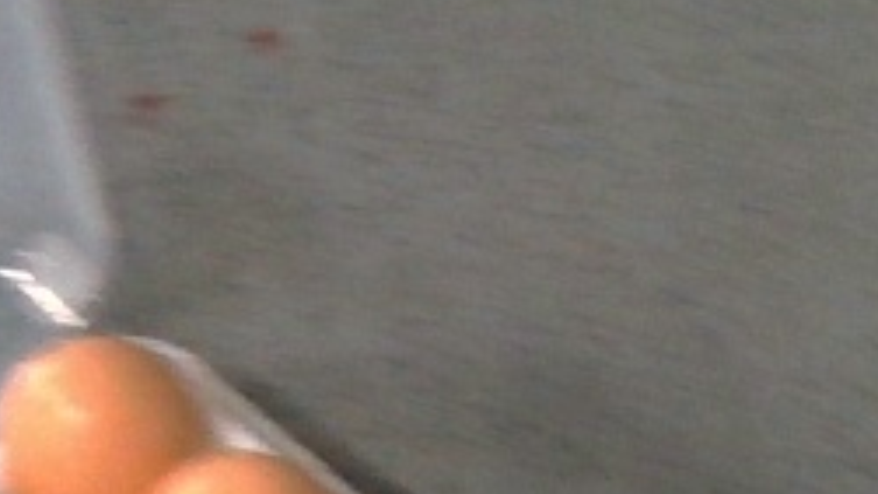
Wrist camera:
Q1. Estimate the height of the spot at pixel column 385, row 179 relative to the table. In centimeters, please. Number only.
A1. 0.0

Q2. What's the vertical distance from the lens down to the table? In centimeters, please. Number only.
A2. 24.1

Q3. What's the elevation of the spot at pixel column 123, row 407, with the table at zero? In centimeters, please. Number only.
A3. 5.1

